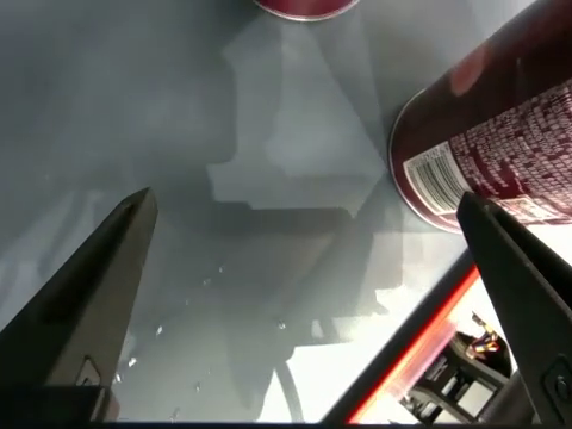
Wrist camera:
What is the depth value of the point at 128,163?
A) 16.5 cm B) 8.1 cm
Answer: A) 16.5 cm
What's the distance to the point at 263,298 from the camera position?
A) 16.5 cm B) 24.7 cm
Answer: A) 16.5 cm
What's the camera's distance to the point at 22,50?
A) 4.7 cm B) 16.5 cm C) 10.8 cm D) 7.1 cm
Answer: B) 16.5 cm
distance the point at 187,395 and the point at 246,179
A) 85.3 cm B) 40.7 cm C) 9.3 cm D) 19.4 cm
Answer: C) 9.3 cm
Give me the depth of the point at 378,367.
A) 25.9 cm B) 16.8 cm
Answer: B) 16.8 cm
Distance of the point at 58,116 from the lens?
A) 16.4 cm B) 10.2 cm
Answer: A) 16.4 cm
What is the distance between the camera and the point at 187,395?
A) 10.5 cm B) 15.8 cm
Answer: B) 15.8 cm
